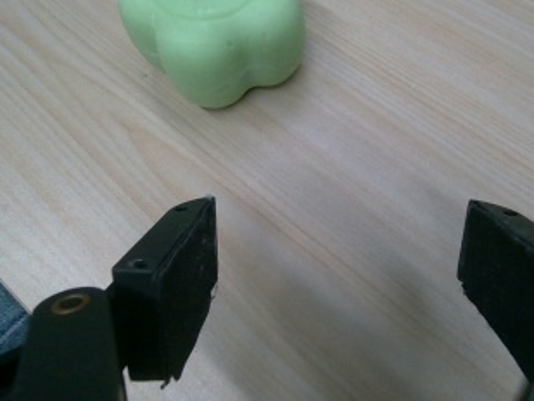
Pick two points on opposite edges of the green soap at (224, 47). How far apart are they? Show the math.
True size ≈ 5.8 cm
Edges: (137, 47), (301, 47)
Size in pixels = 301 − 137 = 164 px
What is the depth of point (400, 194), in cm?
13.5
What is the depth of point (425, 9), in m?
0.16
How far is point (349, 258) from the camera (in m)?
0.13
